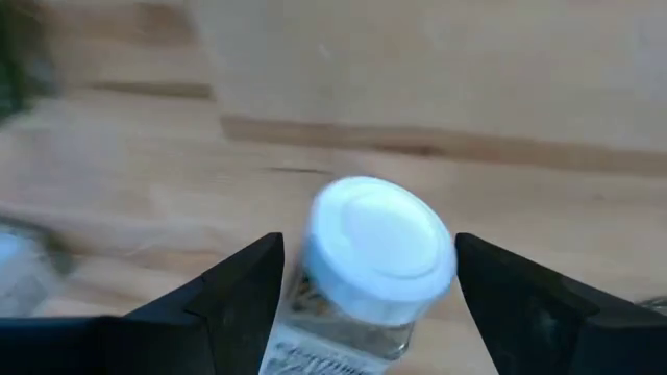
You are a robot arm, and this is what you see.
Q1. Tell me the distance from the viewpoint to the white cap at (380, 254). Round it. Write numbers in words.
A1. ten centimetres

